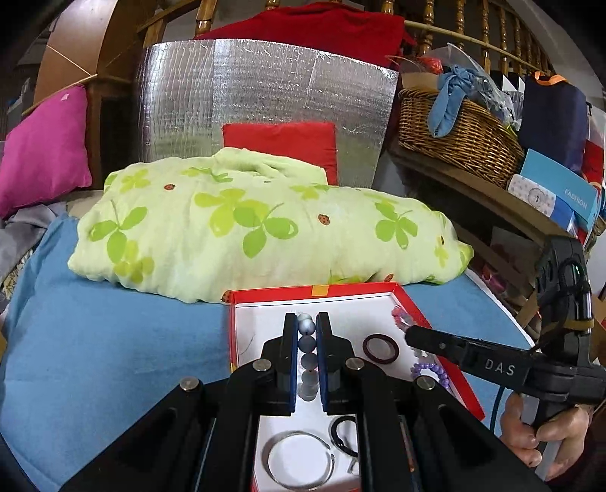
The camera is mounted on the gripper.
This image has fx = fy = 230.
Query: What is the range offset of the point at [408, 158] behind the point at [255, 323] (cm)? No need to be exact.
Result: ~48 centimetres
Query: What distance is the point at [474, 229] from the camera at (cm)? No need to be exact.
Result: ~76 centimetres
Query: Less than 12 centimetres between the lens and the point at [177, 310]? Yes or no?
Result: no
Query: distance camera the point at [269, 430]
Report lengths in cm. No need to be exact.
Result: ~18 centimetres
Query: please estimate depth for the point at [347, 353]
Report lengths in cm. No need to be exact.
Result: ~9 centimetres
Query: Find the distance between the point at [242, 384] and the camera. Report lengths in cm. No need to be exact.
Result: ~6 centimetres
